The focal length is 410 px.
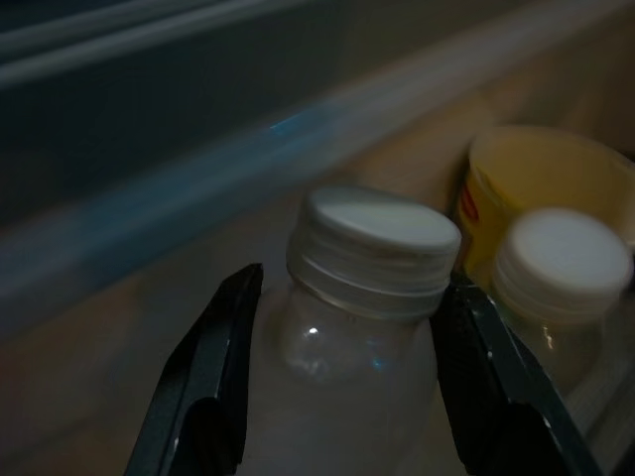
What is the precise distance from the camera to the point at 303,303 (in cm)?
8.8

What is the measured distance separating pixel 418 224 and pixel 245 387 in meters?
0.05

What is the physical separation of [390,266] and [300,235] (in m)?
0.02

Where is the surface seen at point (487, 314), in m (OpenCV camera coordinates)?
(0.032, 0.015, 0.076)

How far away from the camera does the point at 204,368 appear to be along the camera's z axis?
69mm

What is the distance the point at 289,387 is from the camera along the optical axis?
93mm

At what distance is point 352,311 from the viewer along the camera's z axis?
0.261ft

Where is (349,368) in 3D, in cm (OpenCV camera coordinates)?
(0.6, 3.0, 9.1)

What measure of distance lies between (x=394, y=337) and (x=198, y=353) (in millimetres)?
40

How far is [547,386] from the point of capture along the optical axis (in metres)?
0.07

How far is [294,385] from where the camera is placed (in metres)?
0.09

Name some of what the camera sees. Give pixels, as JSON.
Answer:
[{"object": "clear plastic bottle", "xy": [362, 297]}]

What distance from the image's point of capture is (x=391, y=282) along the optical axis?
7.7 centimetres

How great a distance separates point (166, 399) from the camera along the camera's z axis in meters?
0.07

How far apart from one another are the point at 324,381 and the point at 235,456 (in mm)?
26
